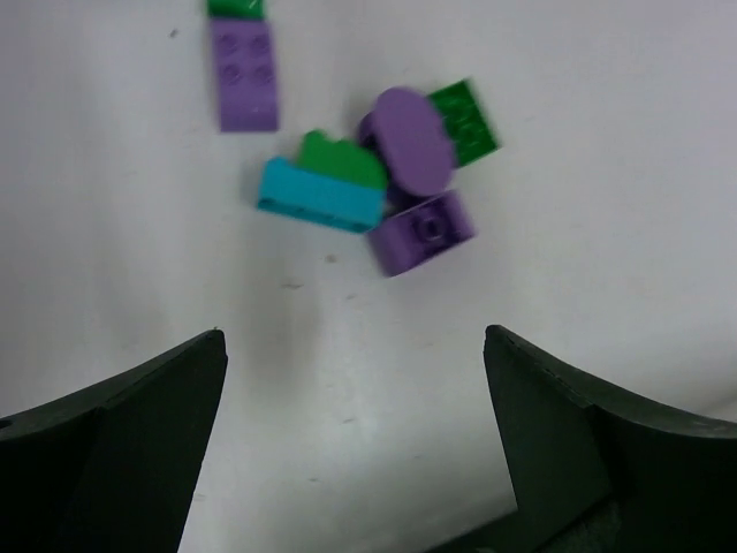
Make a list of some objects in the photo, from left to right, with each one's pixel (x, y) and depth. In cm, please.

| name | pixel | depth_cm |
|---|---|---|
| purple toy block | [244, 65] | 23.6 |
| teal toy block | [286, 189] | 22.7 |
| green toy block | [343, 160] | 23.7 |
| purple toy block | [404, 129] | 24.9 |
| purple toy block | [407, 240] | 25.7 |
| green toy block | [464, 121] | 27.6 |

